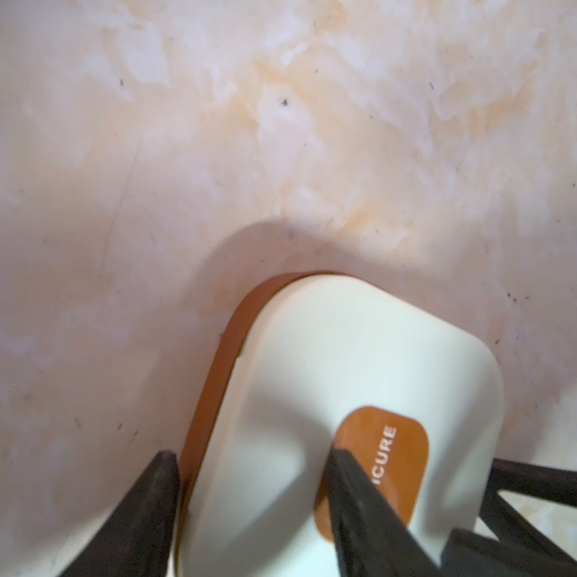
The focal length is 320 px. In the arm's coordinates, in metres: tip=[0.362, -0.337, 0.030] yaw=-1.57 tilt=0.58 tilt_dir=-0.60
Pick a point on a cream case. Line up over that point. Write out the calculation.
Cream case: at (332, 349)
Going straight down, the gripper lands at: (249, 468)
Error right in the image ≈ 0.021 m
Error up in the image ≈ 0.033 m
Image right, in the arm's axes = (cos(yaw), sin(yaw)) = (cos(-1.57), sin(-1.57)) = (0.001, -1.000)
Image up, in the arm's axes = (-sin(yaw), cos(yaw)) = (1.000, 0.001)
Move = error right * image right + error up * image up = 0.021 * (0.001, -1.000) + 0.033 * (1.000, 0.001) = (0.033, -0.021) m
Target = tip + move = (0.362, -0.337) + (0.033, -0.021) = (0.395, -0.358) m
Length of the move = sqrt(0.033^2 + (-0.021)^2) = 0.039 m
Lined up before the move (within 0.02 m)? 0.039 >= 0.02, so no
